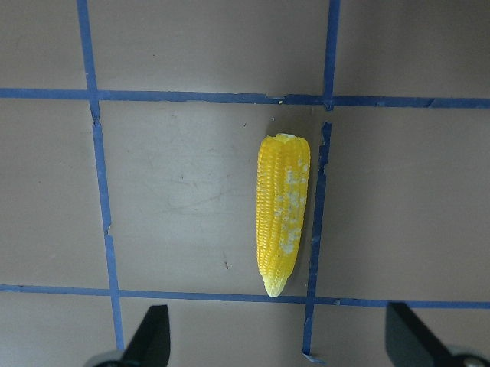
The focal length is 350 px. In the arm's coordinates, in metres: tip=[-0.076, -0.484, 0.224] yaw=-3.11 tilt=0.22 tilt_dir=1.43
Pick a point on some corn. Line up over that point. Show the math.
Corn: pixel (283, 168)
Spot straight below the gripper: (267, 180)
Error right in the picture ≈ 0.015 m
Error up in the picture ≈ 0.015 m
Picture right, in the arm's axes = (cos(yaw), sin(yaw)) = (cos(-3.11), sin(-3.11)) = (-1.000, -0.032)
Picture up, in the arm's axes = (-sin(yaw), cos(yaw)) = (0.032, -1.000)
Move = error right * picture right + error up * picture up = 0.015 * (-1.000, -0.032) + 0.015 * (0.032, -1.000) = (-0.015, -0.015) m
Target = tip + move = (-0.076, -0.484) + (-0.015, -0.015) = (-0.091, -0.499) m
Length of the move = sqrt((-0.015)^2 + (-0.015)^2) = 0.021 m
Lined up before moving (within 0.02 m)? 0.021 >= 0.02, so no
